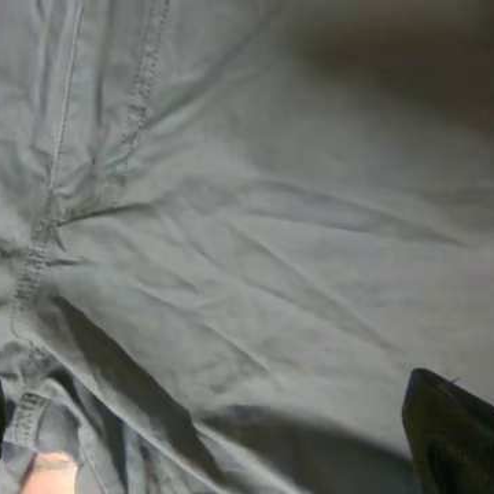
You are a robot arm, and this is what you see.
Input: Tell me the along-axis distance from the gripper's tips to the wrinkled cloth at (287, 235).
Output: 13.5 cm
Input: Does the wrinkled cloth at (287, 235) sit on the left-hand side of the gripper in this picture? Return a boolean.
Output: false
